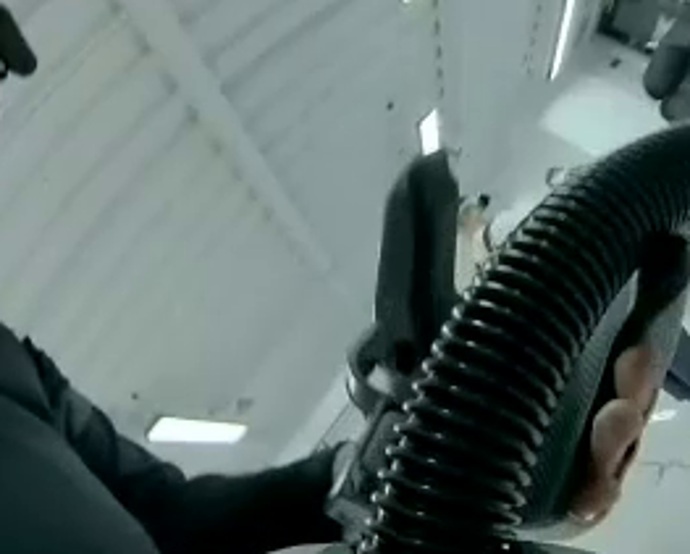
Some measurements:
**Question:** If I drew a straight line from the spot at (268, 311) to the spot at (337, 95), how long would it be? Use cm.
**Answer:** Around 186 cm

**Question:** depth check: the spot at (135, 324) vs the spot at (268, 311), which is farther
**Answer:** The spot at (268, 311)

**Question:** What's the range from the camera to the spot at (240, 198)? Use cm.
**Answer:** Around 275 cm

